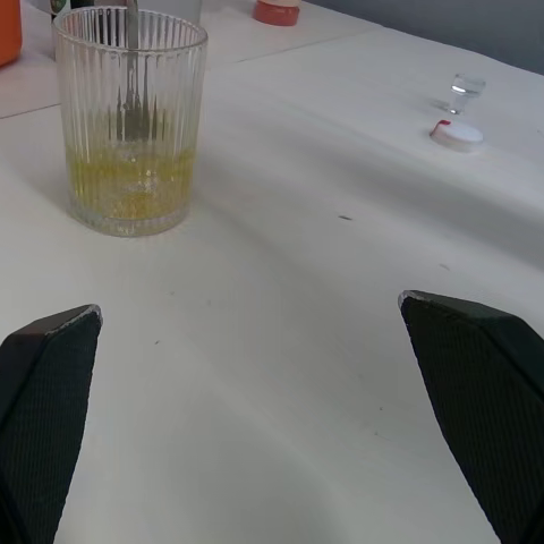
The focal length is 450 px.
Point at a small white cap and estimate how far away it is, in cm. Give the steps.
Position in the image: (453, 135)
Edges: (435, 128), (481, 144)
Apparent span = √((481 − 435)² + (144 − 128)²) = 49 px
Real span ≈ 3.8 cm
Depth = focal length × real span ÷ apparent span = 450 × 3.8 ÷ 49 = 34.9 cm
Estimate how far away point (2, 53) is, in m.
0.369
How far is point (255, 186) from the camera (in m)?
0.288
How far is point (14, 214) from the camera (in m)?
0.242
